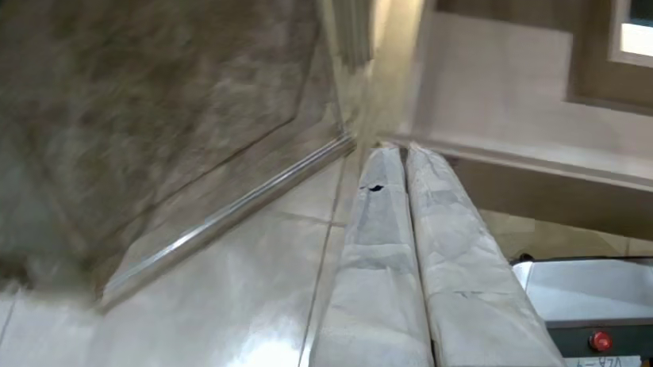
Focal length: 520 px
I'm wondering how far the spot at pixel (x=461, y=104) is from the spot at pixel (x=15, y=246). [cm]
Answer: 89.9
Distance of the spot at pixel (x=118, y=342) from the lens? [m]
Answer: 0.997
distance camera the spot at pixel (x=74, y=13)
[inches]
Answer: 42.1
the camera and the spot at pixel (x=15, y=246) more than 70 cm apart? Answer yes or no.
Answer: yes
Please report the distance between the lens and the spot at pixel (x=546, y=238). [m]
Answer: 0.990
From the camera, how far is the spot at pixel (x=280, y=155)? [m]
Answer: 1.050
